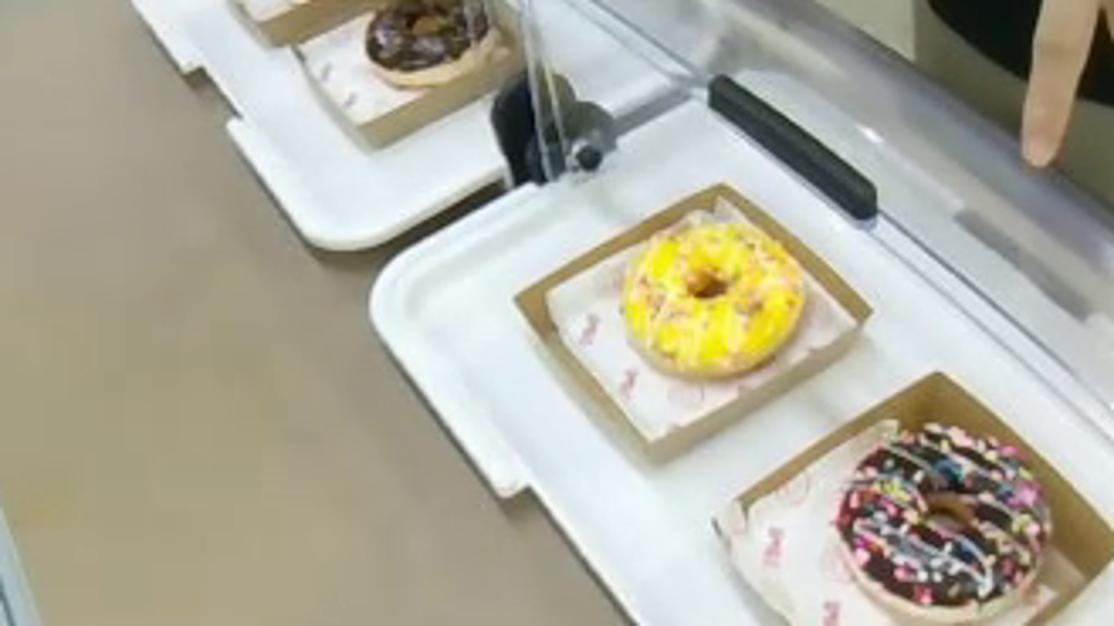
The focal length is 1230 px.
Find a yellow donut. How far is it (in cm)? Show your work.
Pixel: (712, 299)
Opposite edges: (624, 301), (804, 301)
Span in pixels = 804 - 624 = 180 px
Actual span ≈ 9.4 cm
Distance = focal length · actual span / span in pixels = 1230 · 9.4 / 180 = 64.2 cm
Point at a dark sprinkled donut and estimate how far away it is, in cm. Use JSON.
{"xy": [435, 25], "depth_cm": 83.4}
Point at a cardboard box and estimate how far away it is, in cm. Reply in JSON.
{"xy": [705, 407], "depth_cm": 61.2}
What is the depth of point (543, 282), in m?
0.66
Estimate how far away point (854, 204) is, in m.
0.42
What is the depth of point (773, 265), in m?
0.62
